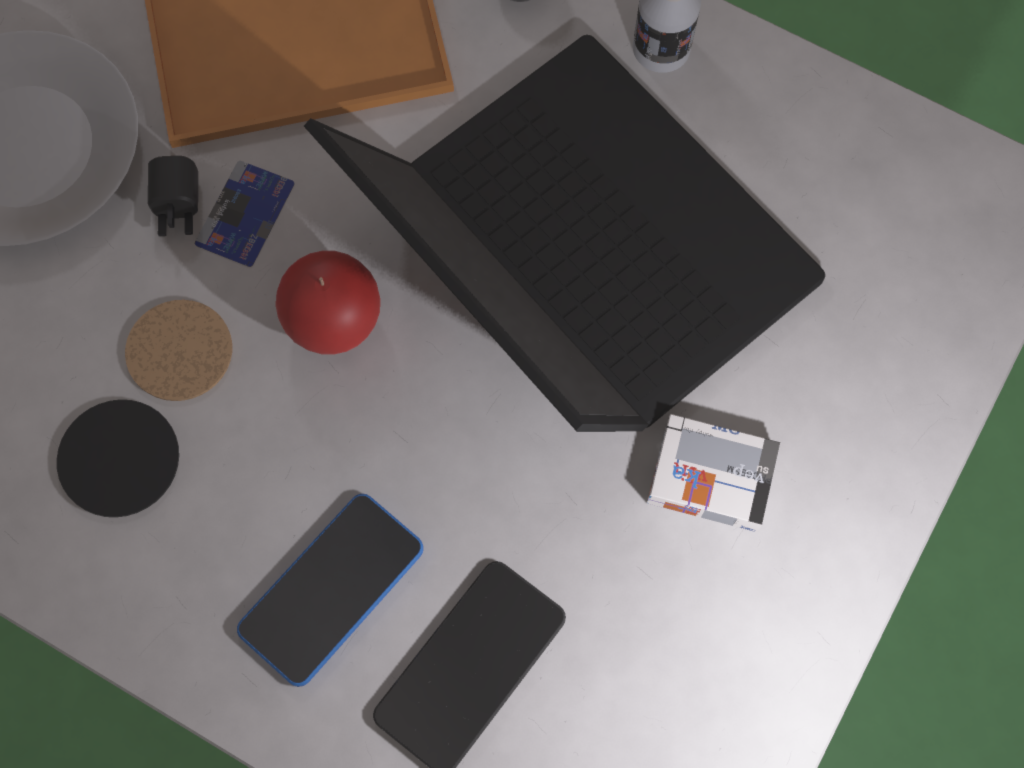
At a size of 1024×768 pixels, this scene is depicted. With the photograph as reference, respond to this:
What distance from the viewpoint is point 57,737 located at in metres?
1.780

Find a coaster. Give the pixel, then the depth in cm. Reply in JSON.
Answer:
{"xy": [178, 350], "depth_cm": 116.8}

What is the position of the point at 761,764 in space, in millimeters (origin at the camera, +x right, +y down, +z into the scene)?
(186, 283, 1069)

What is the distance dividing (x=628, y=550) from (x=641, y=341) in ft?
0.559

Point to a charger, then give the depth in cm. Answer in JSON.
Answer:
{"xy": [173, 191], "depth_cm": 117.4}

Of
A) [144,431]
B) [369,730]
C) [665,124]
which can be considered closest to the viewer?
[369,730]

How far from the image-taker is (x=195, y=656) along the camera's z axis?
1.093 metres

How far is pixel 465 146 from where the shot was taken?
121.9 cm

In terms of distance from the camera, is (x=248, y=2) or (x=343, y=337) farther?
(x=248, y=2)

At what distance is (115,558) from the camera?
1117 mm

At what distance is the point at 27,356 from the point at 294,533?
26.8 cm

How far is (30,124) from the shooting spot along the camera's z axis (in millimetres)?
1233

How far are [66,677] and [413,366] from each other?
2.897 feet

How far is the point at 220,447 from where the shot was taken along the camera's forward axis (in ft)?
3.760

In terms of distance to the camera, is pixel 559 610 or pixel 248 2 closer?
pixel 559 610

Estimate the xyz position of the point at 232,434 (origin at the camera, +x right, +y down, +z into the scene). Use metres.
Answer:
(-0.224, 0.040, 1.149)

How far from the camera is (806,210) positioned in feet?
3.984

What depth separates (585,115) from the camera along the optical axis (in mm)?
1229

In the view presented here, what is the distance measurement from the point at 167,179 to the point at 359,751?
19.09 inches
